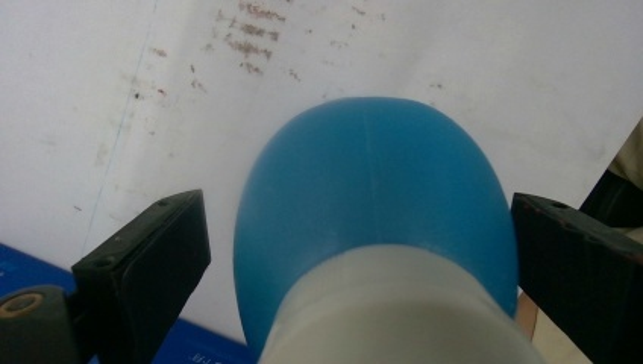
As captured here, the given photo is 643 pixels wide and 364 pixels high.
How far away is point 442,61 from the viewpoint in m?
0.209

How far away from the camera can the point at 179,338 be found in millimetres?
233

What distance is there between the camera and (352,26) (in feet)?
0.673

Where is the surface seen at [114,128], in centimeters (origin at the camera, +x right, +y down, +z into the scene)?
(-14.0, -3.7, 22.1)

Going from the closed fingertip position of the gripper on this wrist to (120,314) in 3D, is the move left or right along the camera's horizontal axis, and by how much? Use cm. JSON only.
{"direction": "left", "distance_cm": 4.7}

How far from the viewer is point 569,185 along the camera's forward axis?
0.223 meters

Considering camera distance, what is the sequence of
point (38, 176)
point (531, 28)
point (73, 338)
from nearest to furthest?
point (73, 338) < point (531, 28) < point (38, 176)

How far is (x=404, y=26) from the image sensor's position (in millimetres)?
205

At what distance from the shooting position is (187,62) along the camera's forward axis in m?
0.211

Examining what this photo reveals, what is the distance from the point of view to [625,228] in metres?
0.404

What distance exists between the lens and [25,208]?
236 millimetres

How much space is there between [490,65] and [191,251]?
0.685ft

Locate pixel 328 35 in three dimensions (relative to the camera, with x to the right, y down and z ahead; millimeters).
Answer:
(4, -93, 206)

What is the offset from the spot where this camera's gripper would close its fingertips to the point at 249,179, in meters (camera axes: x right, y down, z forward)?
(-0.058, -0.010, 0.109)

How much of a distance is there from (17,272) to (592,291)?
1.040 ft

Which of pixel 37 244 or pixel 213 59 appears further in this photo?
pixel 37 244

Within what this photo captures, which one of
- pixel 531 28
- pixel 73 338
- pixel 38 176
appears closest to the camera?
pixel 73 338

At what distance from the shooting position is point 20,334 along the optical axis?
0.051 meters

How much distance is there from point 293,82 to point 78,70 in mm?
142

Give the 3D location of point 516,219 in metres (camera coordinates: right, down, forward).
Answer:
(0.054, 0.010, 0.090)

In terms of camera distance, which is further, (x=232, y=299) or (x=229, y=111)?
(x=232, y=299)

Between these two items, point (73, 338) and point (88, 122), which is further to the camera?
point (88, 122)

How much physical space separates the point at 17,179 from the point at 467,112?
315mm

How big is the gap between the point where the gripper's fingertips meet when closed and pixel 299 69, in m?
0.128

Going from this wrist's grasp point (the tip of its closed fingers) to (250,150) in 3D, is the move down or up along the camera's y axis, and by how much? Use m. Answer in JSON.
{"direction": "up", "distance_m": 0.029}

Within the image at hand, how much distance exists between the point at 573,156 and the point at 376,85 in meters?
0.141
